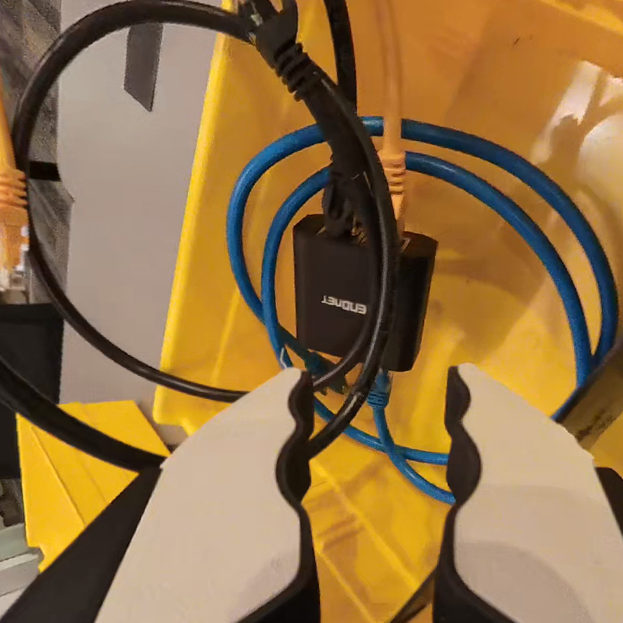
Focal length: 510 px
Input: Estimate the camera's range to the black switch at column 349, row 299. Answer in mm. A rough figure will do.
Output: about 202 millimetres
Input: Give me the depth of the point at column 340, row 89. Answer in mm. A rough figure will do.
Output: about 170 millimetres
Input: Report the depth value at the point at column 81, row 470. Answer in mm. A rough figure will do.
Output: about 451 millimetres
Input: Estimate how far from the lens the point at column 291, row 569 is. Answer in mm. A rough figure will do.
Output: about 68 millimetres
Input: Could you estimate how far the point at column 554, row 326 is from the camera, in mm? A rough figure will do.
Output: about 197 millimetres
Input: Depth-wise, how much farther is the point at column 392, row 470 than the point at column 530, row 334, in mm? A rough figure will do.
Output: about 43 millimetres
Input: How far is the point at column 530, row 334 from the black switch at column 349, row 299, in mm? A rough figure will do.
Output: about 77 millimetres
Input: The point at column 373, row 586 closer than 120 millimetres to the lens?
Output: no
